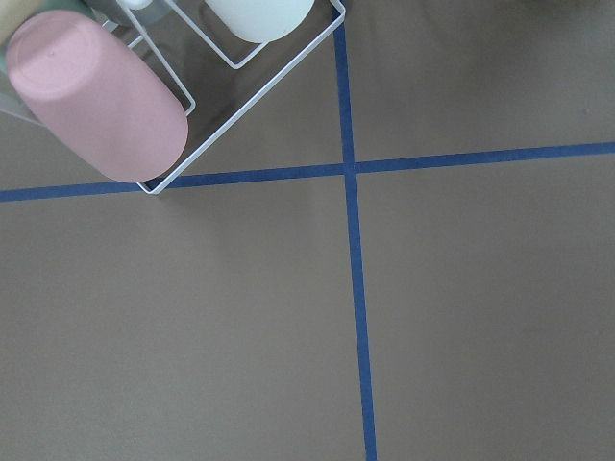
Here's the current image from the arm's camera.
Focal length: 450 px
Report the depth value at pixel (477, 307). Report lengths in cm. 38.8
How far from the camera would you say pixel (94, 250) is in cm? 38.9
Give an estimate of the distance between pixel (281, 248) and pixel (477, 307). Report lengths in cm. 17.8
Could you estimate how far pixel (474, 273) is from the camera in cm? 38.7
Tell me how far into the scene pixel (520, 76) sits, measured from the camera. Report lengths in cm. 37.9
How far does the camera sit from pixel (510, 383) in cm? 39.0
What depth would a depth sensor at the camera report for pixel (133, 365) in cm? 39.3
